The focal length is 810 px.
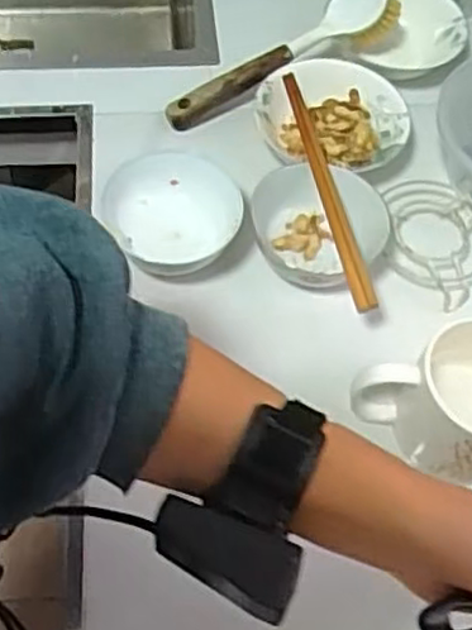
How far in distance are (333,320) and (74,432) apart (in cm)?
33.6

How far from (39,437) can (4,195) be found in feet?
0.394

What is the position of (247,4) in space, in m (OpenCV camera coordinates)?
(0.015, -0.399, 1.018)

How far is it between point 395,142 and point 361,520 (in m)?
0.428

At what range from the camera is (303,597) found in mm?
565

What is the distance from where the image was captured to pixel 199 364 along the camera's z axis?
40.0 centimetres

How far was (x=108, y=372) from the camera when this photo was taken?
36.9cm

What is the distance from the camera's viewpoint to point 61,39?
1073 millimetres

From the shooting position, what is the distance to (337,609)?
565 millimetres

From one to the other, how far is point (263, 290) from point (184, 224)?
0.089m

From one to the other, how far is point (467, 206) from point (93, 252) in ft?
1.423

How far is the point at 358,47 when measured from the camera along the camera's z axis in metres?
0.804

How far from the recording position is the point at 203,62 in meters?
0.807

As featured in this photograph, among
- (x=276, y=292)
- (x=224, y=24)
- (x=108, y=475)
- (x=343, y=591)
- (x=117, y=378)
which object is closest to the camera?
(x=117, y=378)

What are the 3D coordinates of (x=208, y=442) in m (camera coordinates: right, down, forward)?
(-0.014, 0.060, 0.395)

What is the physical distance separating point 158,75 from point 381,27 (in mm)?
222

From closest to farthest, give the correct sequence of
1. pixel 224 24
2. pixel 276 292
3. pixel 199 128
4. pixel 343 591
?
1. pixel 343 591
2. pixel 276 292
3. pixel 199 128
4. pixel 224 24

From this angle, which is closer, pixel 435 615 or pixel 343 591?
pixel 435 615

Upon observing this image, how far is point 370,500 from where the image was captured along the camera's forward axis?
15.54 inches

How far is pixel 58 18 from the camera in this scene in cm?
106.0

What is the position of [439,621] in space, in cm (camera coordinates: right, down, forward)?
(8.9, 13.5, 39.1)

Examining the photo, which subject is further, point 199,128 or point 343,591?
point 199,128

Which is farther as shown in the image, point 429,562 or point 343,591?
point 343,591
